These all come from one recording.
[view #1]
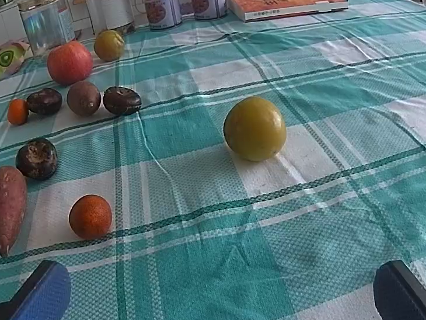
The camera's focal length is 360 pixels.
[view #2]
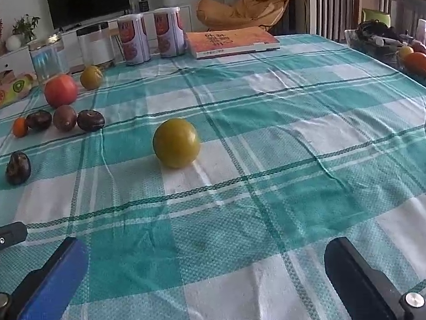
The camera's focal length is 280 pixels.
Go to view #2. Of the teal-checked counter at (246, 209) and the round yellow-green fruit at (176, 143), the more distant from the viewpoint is the round yellow-green fruit.
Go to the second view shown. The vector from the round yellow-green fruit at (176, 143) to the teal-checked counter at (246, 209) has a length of 9.6 centimeters.
